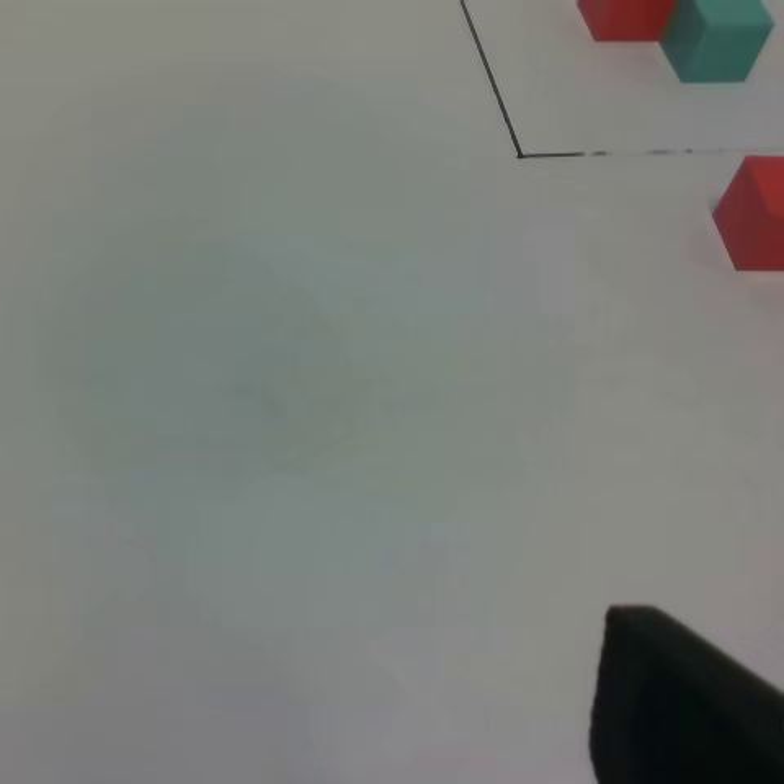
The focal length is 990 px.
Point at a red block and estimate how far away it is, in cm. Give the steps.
Position in the image: (748, 213)
Edges: (748, 157), (748, 270)
Span in the image = 270 − 157 = 113 px
True span ≈ 4.9 cm
Depth = focal length × true span / span in the image = 990 × 4.9 / 113 = 42.9 cm
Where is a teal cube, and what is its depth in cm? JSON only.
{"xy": [712, 41], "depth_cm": 50.3}
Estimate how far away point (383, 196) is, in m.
0.466
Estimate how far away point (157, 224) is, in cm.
45.1
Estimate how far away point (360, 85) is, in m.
0.512
